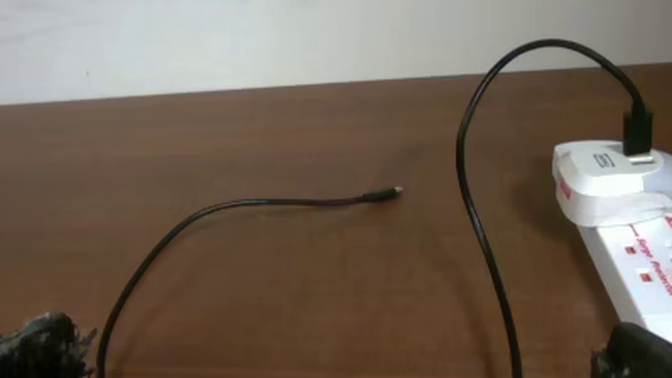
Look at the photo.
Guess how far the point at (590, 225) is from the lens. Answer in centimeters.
34.0 centimeters
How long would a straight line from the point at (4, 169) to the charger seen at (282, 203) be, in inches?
12.0 inches
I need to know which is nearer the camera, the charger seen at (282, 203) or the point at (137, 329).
the point at (137, 329)
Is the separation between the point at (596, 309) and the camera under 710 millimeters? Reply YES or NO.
YES
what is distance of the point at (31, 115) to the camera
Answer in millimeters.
649 millimeters
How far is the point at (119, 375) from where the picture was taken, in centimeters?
31.9 centimeters
